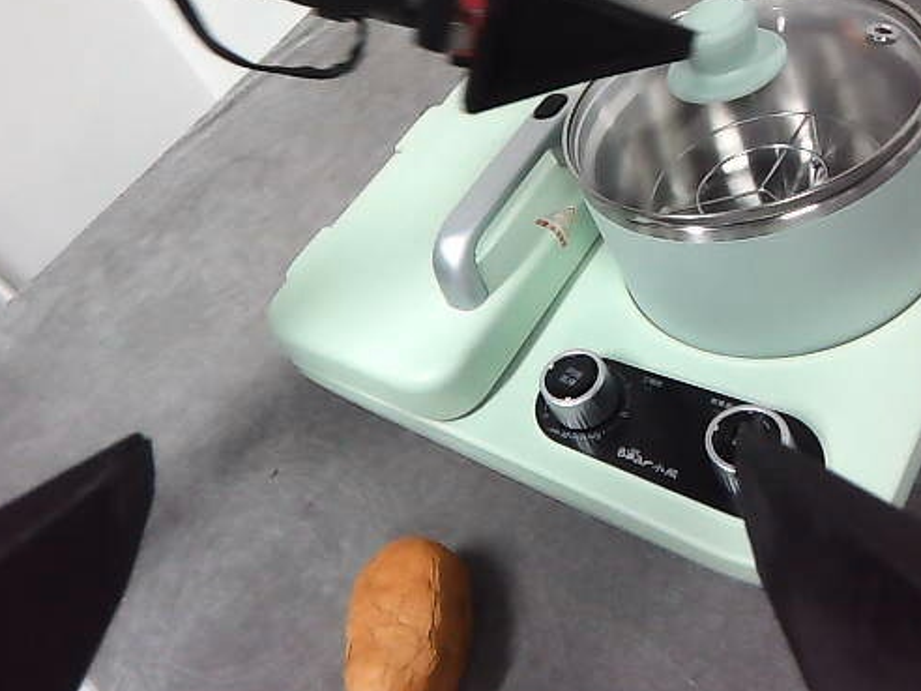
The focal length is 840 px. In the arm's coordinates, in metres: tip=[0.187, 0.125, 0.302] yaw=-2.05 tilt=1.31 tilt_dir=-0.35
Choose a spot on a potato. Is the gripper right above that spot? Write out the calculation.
Potato: pixel (409, 622)
Spot straight below the gripper: below the image
Gap right in the image ≈ -0.132 m
Gap up in the image ≈ 0.120 m
Image right, in the arm's axes = (cos(yaw), sin(yaw)) = (cos(-2.05), sin(-2.05)) = (-0.461, -0.887)
Image up, in the arm's axes = (-sin(yaw), cos(yaw)) = (0.887, -0.461)
Move = gap right × image right + gap up × image up = -0.132 × (-0.461, -0.887) + 0.120 × (0.887, -0.461) = (0.167, 0.062) m
Target = tip + move = (0.187, 0.125) + (0.167, 0.062) = (0.354, 0.187) m
Distance to move = √(0.167² + 0.062²) = 0.178 m
Lined up (within 0.02 m)? 0.178 ≥ 0.02, so no
